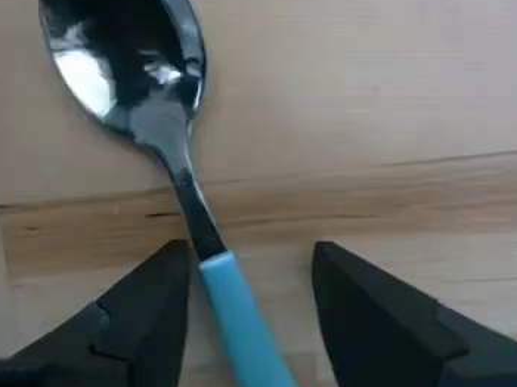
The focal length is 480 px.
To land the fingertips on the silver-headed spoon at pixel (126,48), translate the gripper 2.6 centimetres to the left, 4.7 centimetres up and 0.1 centimetres back.
